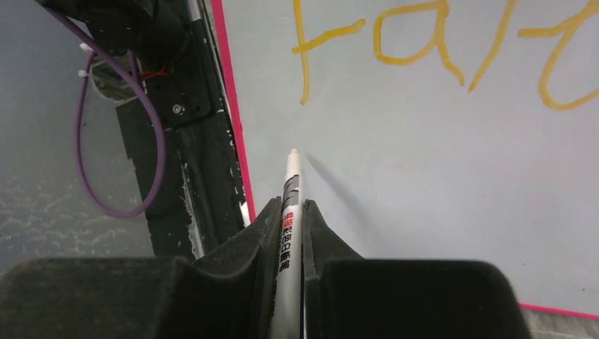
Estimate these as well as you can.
Question: Depth of the white marker near x=291, y=183 from the viewer (cm)?
Answer: 15.2 cm.

Question: Guess how far the spot at pixel x=316, y=225 is from the lens. I need it in cm.
Answer: 10.8 cm.

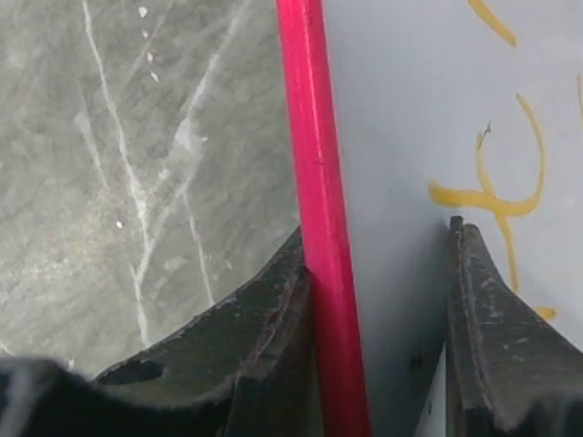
Question: Depth of the spot at pixel x=126, y=141 from the viewer (cm)?
Answer: 34.2 cm.

Question: Guess how far the spot at pixel x=390, y=295 is from the lens. I need it in cm.
Answer: 11.9 cm.

